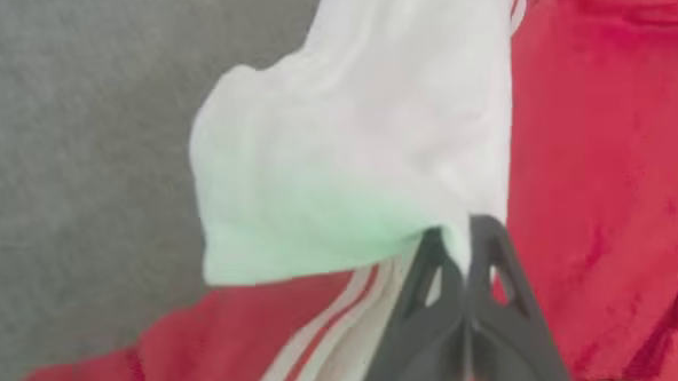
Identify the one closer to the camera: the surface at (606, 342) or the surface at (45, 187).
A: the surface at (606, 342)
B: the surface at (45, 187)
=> B
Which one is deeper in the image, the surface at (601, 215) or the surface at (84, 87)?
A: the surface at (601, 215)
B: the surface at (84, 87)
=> A
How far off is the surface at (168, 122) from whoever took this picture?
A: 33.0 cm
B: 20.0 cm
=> B
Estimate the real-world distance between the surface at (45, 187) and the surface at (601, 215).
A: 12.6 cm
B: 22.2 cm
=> B
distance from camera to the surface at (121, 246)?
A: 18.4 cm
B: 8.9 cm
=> A
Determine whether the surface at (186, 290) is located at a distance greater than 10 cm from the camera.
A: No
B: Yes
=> B
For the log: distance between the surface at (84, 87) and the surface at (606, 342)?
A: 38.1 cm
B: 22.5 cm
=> B
